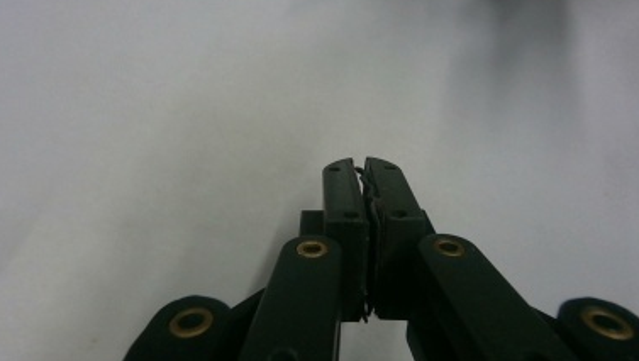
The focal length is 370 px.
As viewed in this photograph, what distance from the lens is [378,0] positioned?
181mm

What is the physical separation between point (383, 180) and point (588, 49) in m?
0.149

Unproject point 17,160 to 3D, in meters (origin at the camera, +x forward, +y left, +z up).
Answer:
(0.136, 0.112, 0.008)

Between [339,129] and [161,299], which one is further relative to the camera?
[339,129]

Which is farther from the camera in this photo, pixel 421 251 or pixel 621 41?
pixel 621 41

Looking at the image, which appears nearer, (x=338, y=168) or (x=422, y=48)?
(x=338, y=168)

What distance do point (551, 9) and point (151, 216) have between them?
209 millimetres

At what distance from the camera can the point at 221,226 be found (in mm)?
127

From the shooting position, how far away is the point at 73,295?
0.116 meters

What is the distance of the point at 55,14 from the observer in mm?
171

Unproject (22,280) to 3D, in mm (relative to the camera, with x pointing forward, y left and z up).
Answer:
(117, 94, -32)

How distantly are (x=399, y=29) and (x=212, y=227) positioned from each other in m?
0.124

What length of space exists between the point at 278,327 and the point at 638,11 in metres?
0.239

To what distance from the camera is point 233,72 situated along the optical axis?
0.158 metres

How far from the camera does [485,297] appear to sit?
2.37 inches

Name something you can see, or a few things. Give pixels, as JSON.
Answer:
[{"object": "thin strand", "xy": [363, 178]}]

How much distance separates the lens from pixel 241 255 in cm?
12.3

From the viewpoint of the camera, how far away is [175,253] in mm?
123
